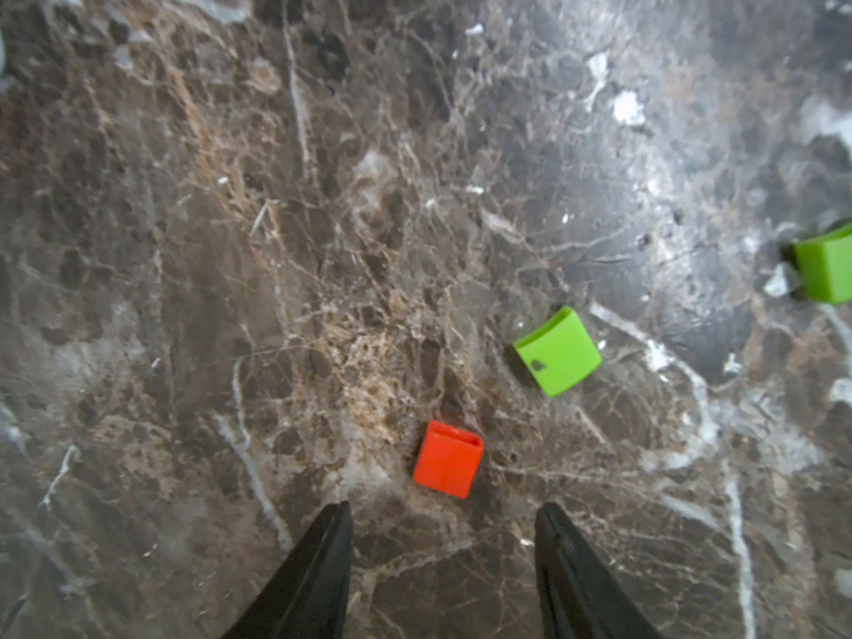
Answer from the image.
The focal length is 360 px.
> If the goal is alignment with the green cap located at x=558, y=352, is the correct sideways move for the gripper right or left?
Right
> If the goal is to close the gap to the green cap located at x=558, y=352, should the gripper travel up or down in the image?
Up
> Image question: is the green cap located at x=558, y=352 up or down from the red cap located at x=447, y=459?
Up
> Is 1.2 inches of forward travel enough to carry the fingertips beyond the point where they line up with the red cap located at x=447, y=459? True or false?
True
